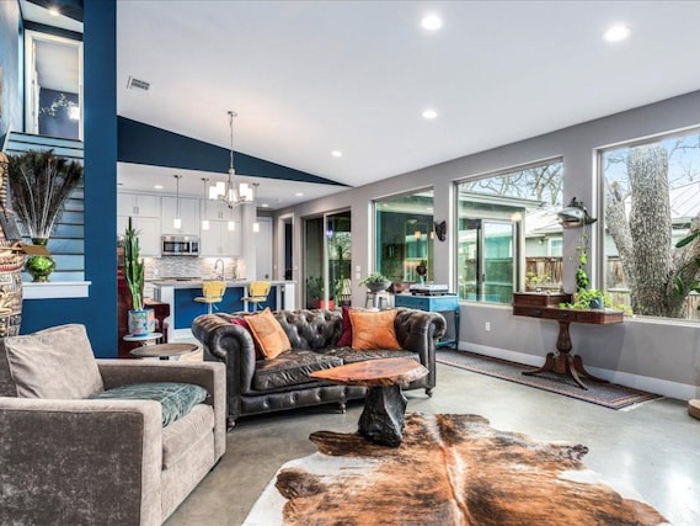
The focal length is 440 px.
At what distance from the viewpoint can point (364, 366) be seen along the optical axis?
299 centimetres

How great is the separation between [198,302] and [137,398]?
4964 mm

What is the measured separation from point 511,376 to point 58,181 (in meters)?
4.55

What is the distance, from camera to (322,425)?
3.23 m

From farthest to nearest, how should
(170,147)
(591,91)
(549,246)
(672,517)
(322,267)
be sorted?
(322,267) > (170,147) > (549,246) > (591,91) > (672,517)

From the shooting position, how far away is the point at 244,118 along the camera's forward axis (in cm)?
574

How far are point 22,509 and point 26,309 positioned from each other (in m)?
1.88

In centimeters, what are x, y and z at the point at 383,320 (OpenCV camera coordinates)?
(32, 55, 415)

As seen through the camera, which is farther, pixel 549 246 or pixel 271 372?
pixel 549 246

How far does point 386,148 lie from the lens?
238 inches

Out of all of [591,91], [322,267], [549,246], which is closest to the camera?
[591,91]

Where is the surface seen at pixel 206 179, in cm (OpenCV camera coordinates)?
(-242, -141, 743)

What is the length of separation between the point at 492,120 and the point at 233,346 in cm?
357

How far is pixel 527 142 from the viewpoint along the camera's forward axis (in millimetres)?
5165

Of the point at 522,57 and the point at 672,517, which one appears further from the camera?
the point at 522,57

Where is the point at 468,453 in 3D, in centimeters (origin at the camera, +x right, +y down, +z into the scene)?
(72, 116, 266)

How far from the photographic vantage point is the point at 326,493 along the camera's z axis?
7.20ft

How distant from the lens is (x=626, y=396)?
3873 mm

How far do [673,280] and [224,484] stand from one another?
13.7 feet

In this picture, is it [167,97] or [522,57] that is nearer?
[522,57]

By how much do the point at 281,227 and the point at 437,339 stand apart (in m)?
7.47

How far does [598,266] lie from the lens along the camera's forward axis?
453 cm

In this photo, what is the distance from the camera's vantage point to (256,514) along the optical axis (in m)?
2.05
